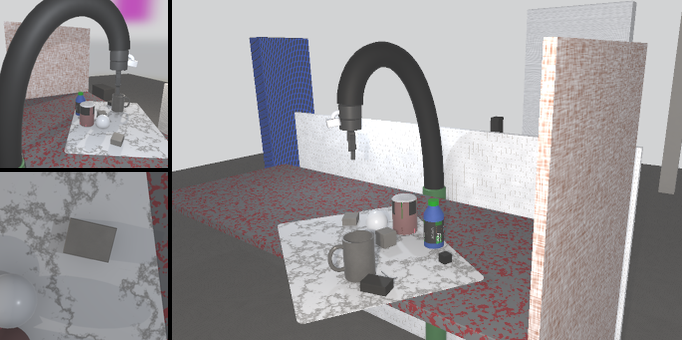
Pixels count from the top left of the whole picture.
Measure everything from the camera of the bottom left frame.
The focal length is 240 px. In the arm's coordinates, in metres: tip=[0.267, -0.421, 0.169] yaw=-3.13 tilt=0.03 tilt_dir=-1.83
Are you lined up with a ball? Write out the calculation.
Ball: pixel (9, 301)
Spot straight below the gripper: (78, 252)
Error right in the picture: about -0.079 m
Error up in the picture: about -0.045 m
Picture right, in the arm's axes = (cos(yaw), sin(yaw)) = (cos(-3.13), sin(-3.13)) = (-1.000, -0.012)
Picture up, in the arm's axes = (-sin(yaw), cos(yaw)) = (0.012, -1.000)
Move = error right * picture right + error up * picture up = -0.079 * (-1.000, -0.012) + (-0.045) * (0.012, -1.000) = (0.078, 0.046) m
Target = tip + move = (0.267, -0.421) + (0.078, 0.046) = (0.345, -0.375) m
Distance to move = sqrt(0.078^2 + 0.046^2) = 0.091 m
Lined up (within 0.02 m)? 0.091 >= 0.02, so no
